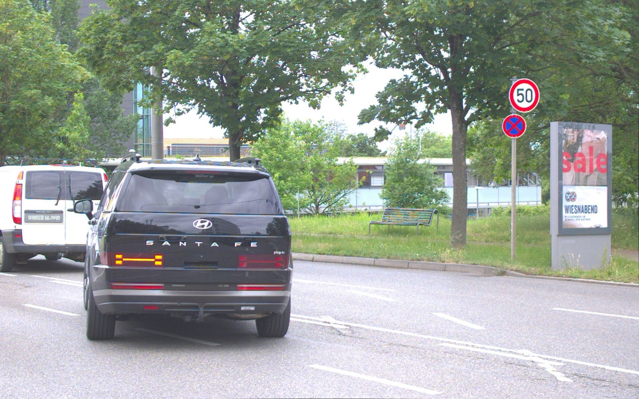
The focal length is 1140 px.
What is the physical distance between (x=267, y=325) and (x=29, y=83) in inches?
1367

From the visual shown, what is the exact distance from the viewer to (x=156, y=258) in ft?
30.8

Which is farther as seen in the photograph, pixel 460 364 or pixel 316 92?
pixel 316 92

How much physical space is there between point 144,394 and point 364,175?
6738cm

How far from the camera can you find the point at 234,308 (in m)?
9.63

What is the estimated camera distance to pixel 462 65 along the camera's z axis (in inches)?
870

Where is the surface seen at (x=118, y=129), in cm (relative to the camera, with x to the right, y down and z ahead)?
(-1164, -386, 6686)

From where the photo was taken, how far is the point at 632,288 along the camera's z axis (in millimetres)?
17338

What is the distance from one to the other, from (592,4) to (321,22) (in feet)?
23.9

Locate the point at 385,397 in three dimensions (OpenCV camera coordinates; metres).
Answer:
(0.49, 1.44, 8.15)

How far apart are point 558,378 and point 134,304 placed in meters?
3.50

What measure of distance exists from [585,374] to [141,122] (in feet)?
198

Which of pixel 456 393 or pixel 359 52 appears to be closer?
pixel 456 393

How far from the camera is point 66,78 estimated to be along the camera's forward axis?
4424cm

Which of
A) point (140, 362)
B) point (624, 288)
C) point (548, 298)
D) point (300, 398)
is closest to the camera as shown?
point (300, 398)

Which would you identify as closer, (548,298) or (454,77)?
(548,298)

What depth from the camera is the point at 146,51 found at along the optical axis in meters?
26.5

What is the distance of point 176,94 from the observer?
29.4m

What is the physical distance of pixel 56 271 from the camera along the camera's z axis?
20.6 metres

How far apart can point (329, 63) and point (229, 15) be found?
3.09 meters

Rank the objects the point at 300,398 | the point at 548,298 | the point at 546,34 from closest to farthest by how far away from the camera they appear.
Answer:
the point at 300,398, the point at 548,298, the point at 546,34

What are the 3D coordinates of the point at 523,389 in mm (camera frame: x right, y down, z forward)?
(1546, 1447, 8569)

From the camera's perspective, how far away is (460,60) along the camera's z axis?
876 inches
